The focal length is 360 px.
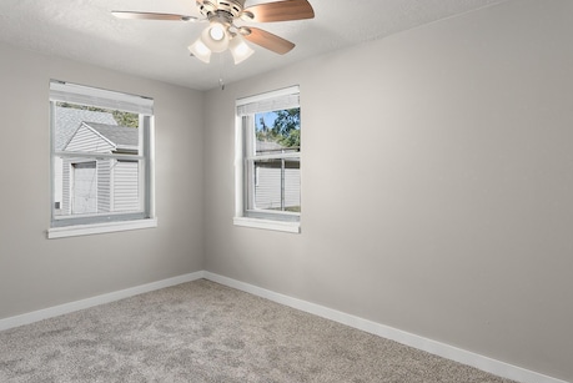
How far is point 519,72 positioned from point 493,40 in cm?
28

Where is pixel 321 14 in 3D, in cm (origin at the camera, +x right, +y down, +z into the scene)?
(24, -122, 248)

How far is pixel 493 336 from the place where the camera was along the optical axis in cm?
233

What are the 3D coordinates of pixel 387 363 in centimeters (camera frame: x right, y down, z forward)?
(70, 119, 243)

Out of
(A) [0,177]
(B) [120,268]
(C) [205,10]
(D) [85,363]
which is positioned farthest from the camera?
(B) [120,268]

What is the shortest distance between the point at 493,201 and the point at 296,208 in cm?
187

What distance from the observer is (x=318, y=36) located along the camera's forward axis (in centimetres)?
285

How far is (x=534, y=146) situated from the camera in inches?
85.4

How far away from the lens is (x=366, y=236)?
2976mm

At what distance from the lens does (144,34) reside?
279 cm

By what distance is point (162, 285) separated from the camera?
411cm

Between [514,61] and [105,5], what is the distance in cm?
267

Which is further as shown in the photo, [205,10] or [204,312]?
[204,312]

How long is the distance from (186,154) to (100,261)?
1.53 m

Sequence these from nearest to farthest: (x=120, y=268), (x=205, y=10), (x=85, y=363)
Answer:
(x=205, y=10)
(x=85, y=363)
(x=120, y=268)

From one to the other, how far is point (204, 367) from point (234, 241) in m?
1.89

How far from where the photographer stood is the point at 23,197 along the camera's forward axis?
3115 mm

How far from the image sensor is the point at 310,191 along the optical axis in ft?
11.1

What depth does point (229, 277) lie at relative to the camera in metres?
4.24

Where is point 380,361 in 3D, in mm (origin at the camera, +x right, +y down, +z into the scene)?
(658, 1193, 2468)

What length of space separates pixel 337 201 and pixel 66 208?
2638 millimetres

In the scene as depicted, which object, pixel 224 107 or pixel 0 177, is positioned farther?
pixel 224 107

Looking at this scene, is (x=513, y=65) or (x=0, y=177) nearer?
(x=513, y=65)
